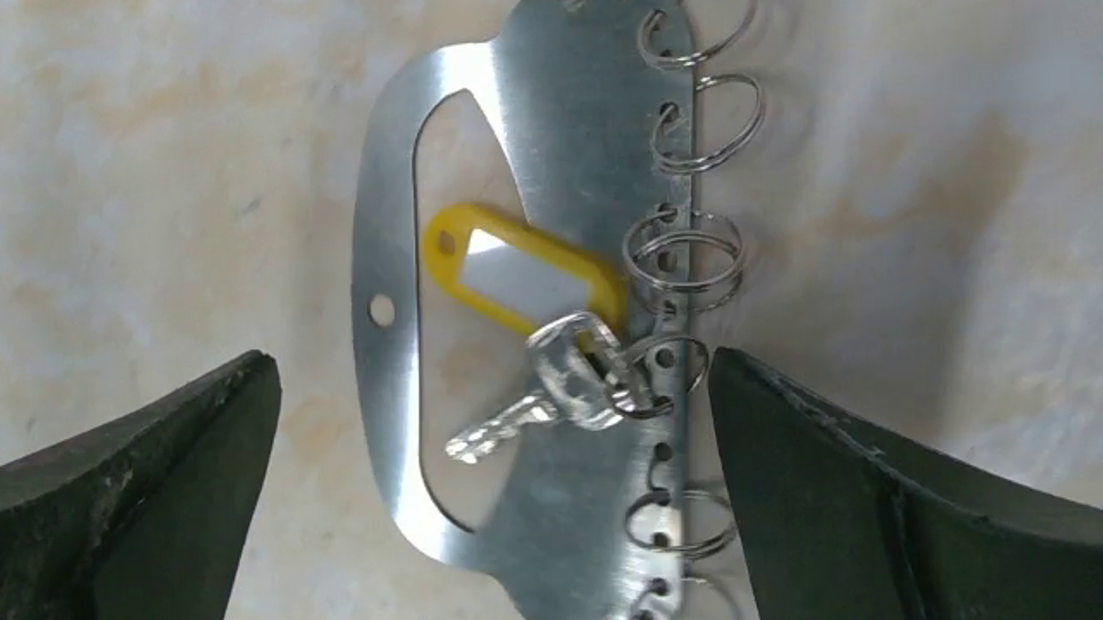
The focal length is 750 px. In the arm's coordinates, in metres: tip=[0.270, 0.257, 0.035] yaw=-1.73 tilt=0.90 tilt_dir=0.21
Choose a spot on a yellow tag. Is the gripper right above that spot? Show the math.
Yellow tag: pixel (507, 269)
Going straight down, the gripper lands at: (535, 349)
Offset right in the picture ~ -0.006 m
Offset up in the picture ~ 0.017 m
Picture right, in the arm's axes = (cos(yaw), sin(yaw)) = (cos(-1.73), sin(-1.73)) = (-0.159, -0.987)
Picture up, in the arm's axes = (-sin(yaw), cos(yaw)) = (0.987, -0.159)
Move = offset right * picture right + offset up * picture up = -0.006 * (-0.159, -0.987) + 0.017 * (0.987, -0.159) = (0.018, 0.003) m
Goal = tip + move = (0.270, 0.257) + (0.018, 0.003) = (0.288, 0.260) m
Distance to move = sqrt(0.018**2 + 0.003**2) = 0.018 m
Lined up (within 0.02 m)? 0.018 < 0.02, so yes
